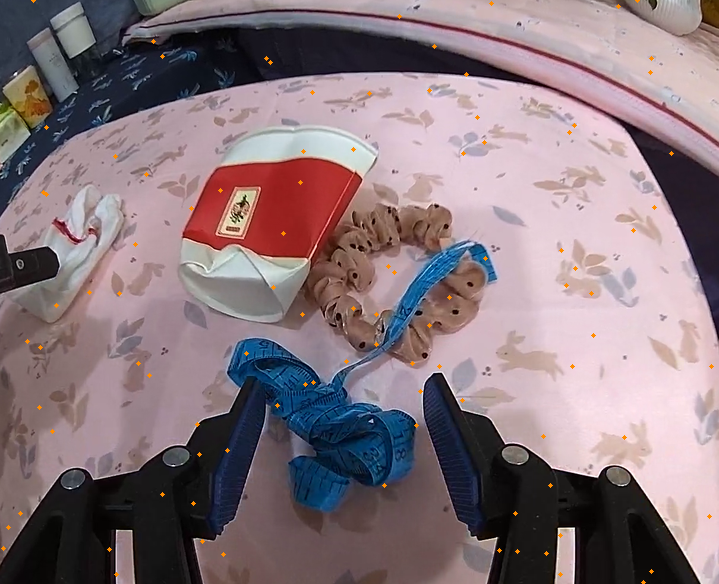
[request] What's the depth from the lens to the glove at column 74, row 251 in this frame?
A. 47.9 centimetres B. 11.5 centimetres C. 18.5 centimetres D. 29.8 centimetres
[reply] C
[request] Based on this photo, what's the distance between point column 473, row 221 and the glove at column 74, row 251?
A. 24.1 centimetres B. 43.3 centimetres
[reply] A
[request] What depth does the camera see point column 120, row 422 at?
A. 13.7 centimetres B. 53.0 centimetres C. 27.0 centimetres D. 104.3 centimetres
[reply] A
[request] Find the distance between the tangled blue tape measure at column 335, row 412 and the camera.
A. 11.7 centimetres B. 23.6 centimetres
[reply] A
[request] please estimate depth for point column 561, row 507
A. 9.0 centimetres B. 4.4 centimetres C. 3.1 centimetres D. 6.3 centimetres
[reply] D
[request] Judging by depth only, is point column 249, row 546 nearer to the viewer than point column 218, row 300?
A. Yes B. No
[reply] A
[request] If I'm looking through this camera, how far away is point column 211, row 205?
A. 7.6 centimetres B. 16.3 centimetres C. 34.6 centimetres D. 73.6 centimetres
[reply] B
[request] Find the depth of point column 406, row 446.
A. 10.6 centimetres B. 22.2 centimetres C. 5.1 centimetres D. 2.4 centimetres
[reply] A
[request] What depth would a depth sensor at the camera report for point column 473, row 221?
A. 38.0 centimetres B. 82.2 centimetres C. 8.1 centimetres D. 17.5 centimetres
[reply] D
